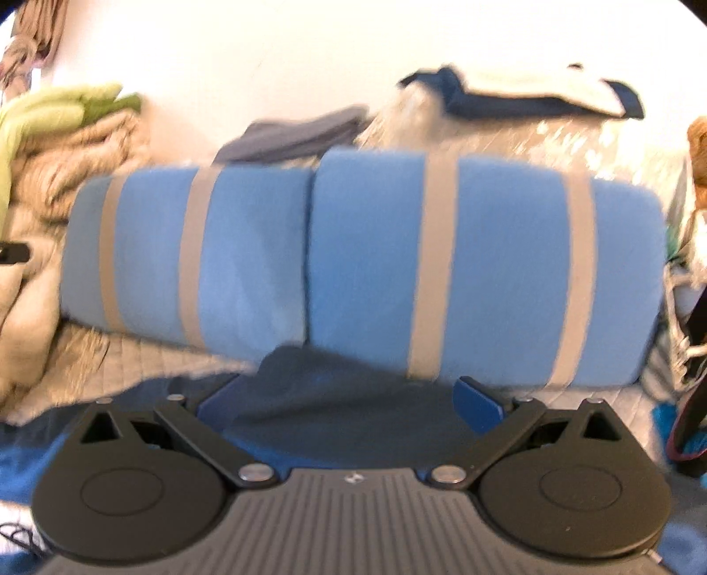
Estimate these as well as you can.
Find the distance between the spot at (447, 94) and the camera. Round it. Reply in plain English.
The range from the camera to the spot at (447, 94) is 45 cm.
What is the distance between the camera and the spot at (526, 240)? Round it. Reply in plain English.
The scene depth at the spot at (526, 240) is 39 cm.
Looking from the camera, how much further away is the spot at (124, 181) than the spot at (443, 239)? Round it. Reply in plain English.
Compared with the spot at (443, 239), the spot at (124, 181) is farther from the lens by 7 cm.
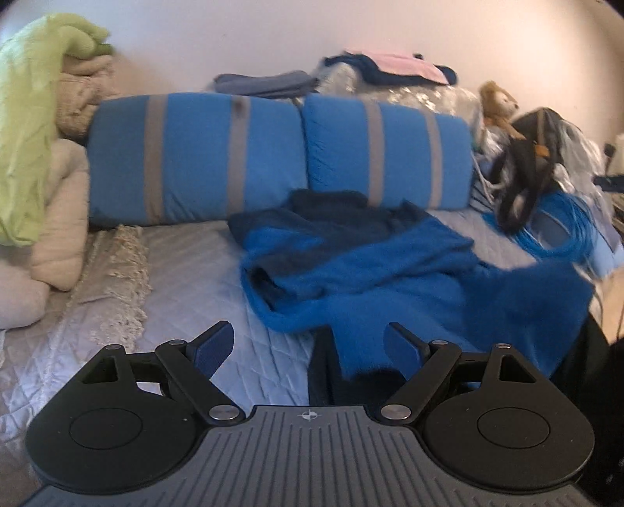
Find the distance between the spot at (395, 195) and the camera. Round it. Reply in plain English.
The range from the camera to the spot at (395, 195) is 77 cm.
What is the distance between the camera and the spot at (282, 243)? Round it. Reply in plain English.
The scene depth at the spot at (282, 243) is 50 cm.
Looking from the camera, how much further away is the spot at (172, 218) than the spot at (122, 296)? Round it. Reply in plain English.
Compared with the spot at (122, 296), the spot at (172, 218) is farther from the lens by 23 cm.
